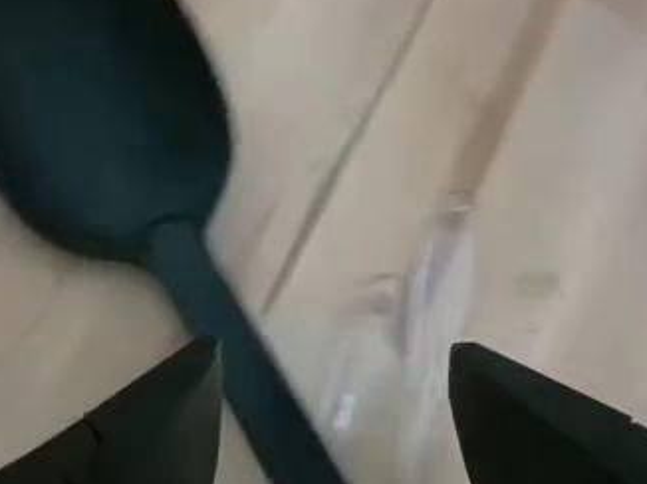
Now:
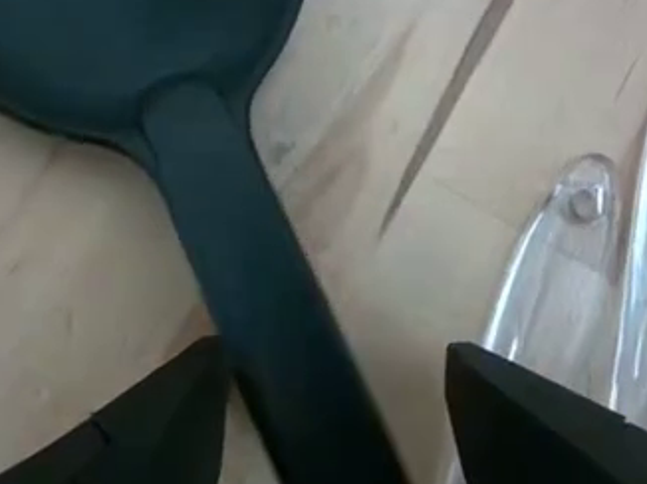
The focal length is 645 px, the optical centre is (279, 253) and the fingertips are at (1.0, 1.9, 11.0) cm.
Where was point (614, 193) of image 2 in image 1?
[398, 296]
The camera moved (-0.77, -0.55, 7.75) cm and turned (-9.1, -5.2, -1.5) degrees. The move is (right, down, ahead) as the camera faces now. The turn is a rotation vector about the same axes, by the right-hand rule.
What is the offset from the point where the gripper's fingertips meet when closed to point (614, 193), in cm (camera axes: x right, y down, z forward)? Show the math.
Same point in image 1: (398, 296)
Lens distortion: small
Corrected for the turn = (398, 296) rotated by (9.1, 5.2, 1.5) degrees = (460, 197)
Disparity in x = 460 - 614 = -154 px
Pixels from centre = 460 - 279 = 181 px
Depth = (focal length * move right - pixels from centre * move ahead) / disparity = (645 * (-0.77) - 181 * 7.75) / (-154) = (-496.65 - 1402.75) / (-154) = -1899.4 / (-154) = 12.3 cm
Right of the camera = (x - centre x) * depth / focal length = (614 - 279) * 12.3 / 645 = 6.4 cm
Down from the camera = (y - centre y) * depth / focal length = (193 - 253) * 12.3 / 645 = -1.1 cm
From the fingertips = (right, down, depth) - fingertips = (6.4, -1.1, 12.3) - (1.0, 1.9, 11.0) = (5.4, -3.0, 1.3) cm
Between the fingers? no
